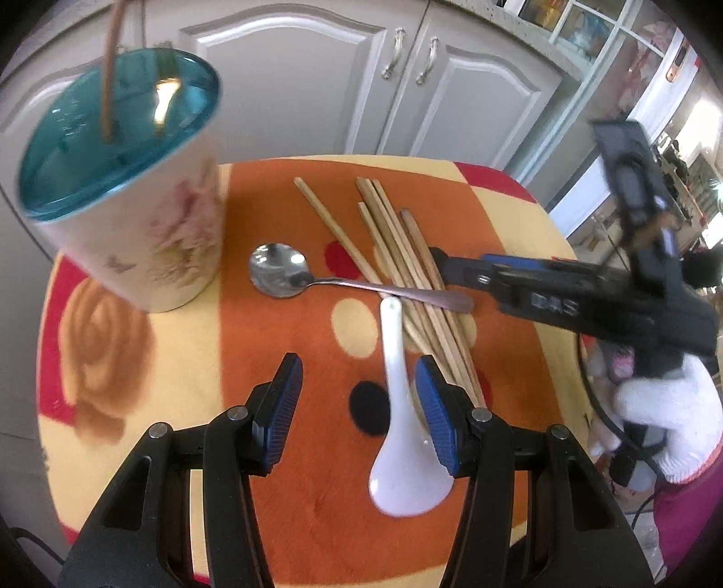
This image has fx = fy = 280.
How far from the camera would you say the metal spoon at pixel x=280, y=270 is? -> The distance from the camera to the metal spoon at pixel x=280, y=270 is 17.0 centimeters.
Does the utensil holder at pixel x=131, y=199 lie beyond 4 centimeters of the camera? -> yes
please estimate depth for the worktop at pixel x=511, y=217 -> The distance between the lens and the worktop at pixel x=511, y=217 is 28.9 centimeters.
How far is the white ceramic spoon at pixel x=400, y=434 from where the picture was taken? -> Along the camera's viewing axis, the white ceramic spoon at pixel x=400, y=434 is 15.1 centimeters out.
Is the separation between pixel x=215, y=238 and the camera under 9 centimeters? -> no
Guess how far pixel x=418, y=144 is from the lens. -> The camera sees pixel x=418, y=144 at a depth of 56.7 centimeters.
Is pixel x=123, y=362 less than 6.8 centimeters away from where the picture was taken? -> no
